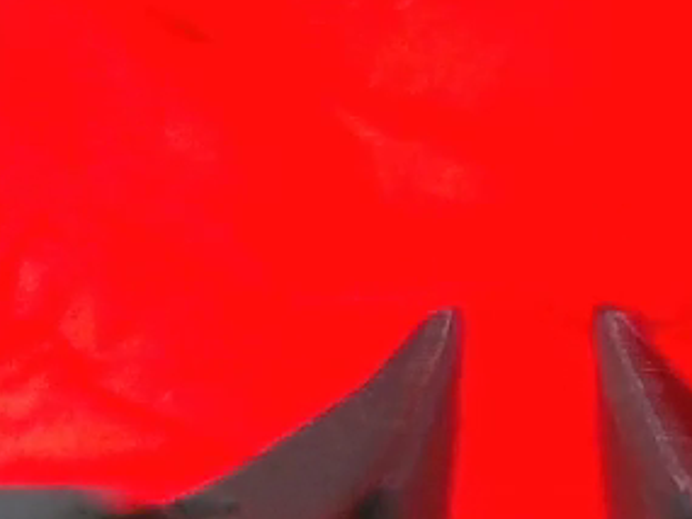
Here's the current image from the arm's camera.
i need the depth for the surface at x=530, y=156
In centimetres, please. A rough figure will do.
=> 20 centimetres or so.
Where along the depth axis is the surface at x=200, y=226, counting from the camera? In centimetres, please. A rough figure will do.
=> It's about 25 centimetres away.
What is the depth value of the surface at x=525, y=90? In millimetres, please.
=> Roughly 195 millimetres.
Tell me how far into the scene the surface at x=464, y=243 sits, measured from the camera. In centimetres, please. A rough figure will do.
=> I'd say 21 centimetres.
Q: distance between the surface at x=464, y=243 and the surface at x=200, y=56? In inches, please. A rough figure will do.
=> approx 3 inches
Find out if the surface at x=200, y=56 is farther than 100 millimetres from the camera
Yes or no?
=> yes
